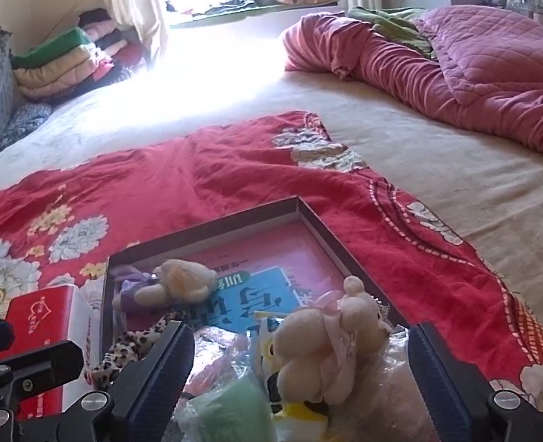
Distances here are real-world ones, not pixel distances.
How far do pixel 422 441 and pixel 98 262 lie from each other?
0.397m

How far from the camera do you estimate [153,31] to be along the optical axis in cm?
228.0

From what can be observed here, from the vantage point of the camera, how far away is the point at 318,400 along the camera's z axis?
17.5cm

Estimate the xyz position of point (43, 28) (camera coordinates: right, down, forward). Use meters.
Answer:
(-1.769, -1.448, 2.104)

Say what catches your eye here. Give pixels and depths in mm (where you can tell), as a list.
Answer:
- shallow grey tray [205,221]
- purple dress [129,290]: 312 mm
- red tissue box [51,322]: 223 mm
- pink bow [336,346]: 172 mm
- leopard scrunchie [134,346]: 250 mm

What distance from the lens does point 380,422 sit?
171 mm

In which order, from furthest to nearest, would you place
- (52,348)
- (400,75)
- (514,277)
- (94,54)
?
(94,54)
(400,75)
(514,277)
(52,348)

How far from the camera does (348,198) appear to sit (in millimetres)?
427

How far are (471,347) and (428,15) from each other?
3.556 feet

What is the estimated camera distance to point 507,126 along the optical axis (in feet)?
1.666

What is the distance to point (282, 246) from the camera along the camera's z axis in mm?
383

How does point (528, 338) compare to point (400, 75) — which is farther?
point (400, 75)

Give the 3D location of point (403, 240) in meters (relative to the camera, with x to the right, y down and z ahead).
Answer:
(0.132, 0.019, 0.353)

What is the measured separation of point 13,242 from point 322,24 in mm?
992

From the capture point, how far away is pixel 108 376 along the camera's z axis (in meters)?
0.221

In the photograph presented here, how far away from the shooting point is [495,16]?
751 mm

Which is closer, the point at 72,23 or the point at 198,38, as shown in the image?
the point at 72,23

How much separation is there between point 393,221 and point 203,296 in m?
0.208
